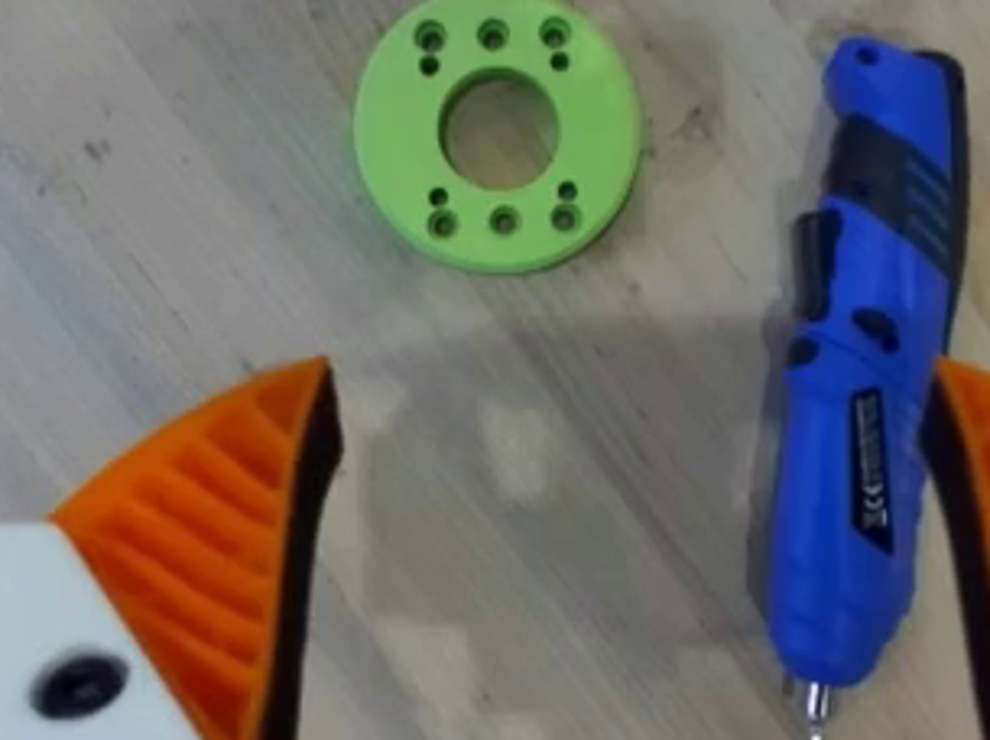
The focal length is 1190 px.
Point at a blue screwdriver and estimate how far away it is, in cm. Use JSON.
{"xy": [884, 228], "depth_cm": 33.7}
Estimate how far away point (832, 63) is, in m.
0.35
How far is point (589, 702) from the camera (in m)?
0.38
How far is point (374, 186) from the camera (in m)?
0.35
